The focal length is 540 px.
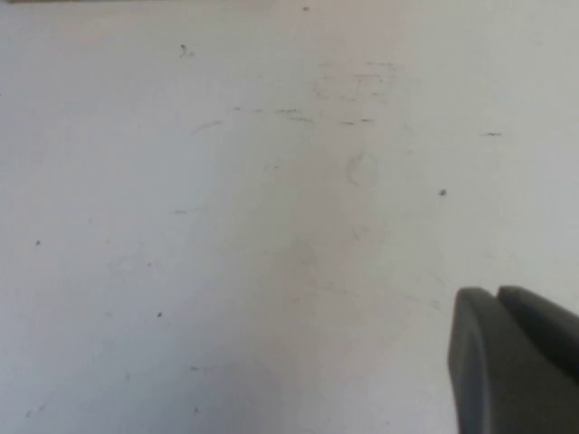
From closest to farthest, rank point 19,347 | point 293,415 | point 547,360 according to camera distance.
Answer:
point 547,360, point 293,415, point 19,347

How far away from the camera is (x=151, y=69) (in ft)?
1.500

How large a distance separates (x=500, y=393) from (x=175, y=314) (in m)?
0.317

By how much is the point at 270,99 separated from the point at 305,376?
0.667ft

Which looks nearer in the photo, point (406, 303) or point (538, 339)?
point (538, 339)

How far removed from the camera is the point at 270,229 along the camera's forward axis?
370 millimetres

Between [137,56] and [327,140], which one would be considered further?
[137,56]

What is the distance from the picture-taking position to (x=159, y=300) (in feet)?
1.243

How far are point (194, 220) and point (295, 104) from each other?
112 millimetres

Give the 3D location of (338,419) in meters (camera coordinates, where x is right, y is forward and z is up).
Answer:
(0.032, 0.315, -0.112)

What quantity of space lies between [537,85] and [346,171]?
0.129m

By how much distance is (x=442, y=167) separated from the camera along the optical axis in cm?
34.6

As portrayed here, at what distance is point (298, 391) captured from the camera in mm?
328

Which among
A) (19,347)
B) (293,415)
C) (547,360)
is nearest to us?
(547,360)

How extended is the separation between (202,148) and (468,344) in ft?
1.095

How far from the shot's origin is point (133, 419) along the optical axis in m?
0.355

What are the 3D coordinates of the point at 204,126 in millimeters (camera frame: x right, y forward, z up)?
(-60, 421, 75)

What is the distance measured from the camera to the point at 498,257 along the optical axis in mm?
315

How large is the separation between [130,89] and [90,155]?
0.065 metres

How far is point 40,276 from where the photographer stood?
0.420 m

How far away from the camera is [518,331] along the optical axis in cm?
9.3

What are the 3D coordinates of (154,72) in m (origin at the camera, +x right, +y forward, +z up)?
(-0.106, 0.455, 0.125)

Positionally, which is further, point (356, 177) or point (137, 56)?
point (137, 56)
